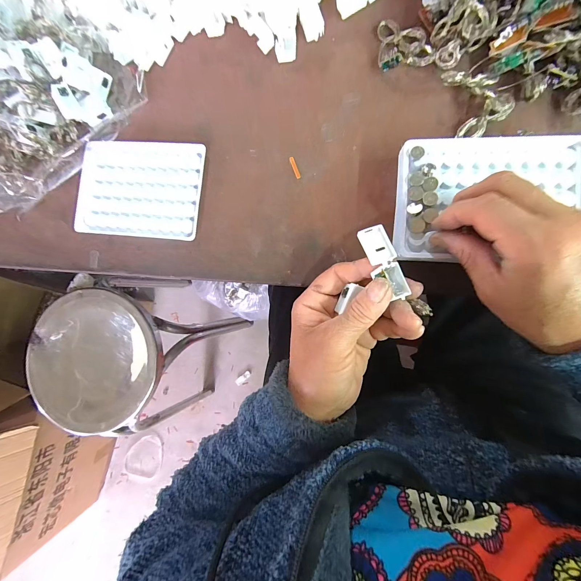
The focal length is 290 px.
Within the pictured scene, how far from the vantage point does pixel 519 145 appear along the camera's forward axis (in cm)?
22.0

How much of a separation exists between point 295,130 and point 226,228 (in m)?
0.116

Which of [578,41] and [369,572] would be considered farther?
[578,41]

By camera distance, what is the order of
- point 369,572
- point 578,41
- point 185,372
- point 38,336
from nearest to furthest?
point 369,572, point 578,41, point 38,336, point 185,372

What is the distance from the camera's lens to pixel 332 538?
14.9 centimetres

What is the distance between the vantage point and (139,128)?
0.292 m

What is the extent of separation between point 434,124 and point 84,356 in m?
0.719

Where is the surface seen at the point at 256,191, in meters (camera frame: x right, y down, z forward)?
(-0.033, -0.095, 0.276)

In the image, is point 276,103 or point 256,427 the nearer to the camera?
point 256,427

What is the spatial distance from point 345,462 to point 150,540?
0.185 meters

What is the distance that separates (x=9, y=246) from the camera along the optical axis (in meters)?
0.308

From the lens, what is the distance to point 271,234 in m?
0.271

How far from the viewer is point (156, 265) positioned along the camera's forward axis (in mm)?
288

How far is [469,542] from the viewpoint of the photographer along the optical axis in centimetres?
16.5

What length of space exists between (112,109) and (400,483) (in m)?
0.424

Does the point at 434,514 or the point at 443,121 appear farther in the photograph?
the point at 443,121

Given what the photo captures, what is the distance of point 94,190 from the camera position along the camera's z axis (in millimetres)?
296

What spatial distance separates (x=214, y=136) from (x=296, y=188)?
0.100 m

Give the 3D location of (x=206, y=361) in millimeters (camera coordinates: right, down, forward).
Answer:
(-295, 249, 1010)

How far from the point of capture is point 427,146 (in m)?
0.229

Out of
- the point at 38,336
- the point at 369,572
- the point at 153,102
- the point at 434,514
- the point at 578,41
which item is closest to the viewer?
the point at 369,572

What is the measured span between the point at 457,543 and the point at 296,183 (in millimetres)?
283

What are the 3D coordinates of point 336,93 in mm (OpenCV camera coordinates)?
(44, -187, 273)
